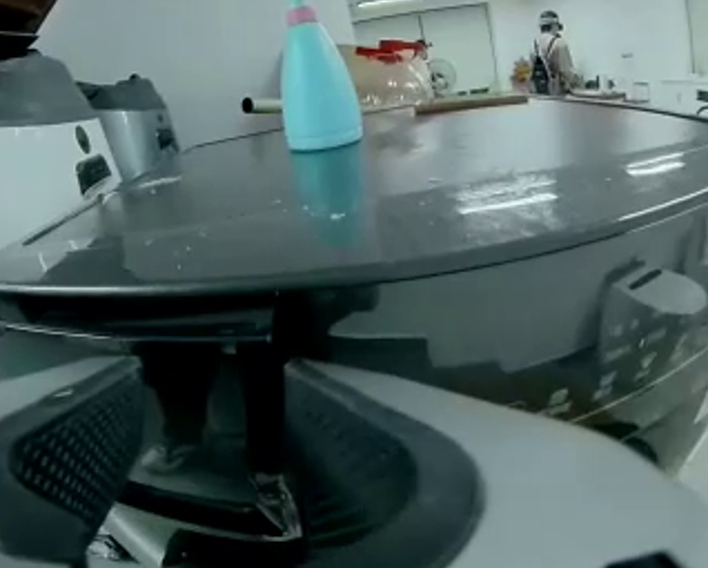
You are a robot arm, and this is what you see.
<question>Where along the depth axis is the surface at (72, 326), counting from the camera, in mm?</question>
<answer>98 millimeters</answer>
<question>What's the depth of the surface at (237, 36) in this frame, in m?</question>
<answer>1.144 meters</answer>
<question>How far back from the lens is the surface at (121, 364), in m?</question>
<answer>0.081 meters</answer>
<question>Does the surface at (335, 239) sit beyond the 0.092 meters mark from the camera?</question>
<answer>yes</answer>
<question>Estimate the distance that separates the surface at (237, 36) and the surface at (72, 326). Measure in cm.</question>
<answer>155.2 centimeters</answer>
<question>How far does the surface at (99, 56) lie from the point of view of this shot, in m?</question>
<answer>0.970 meters</answer>
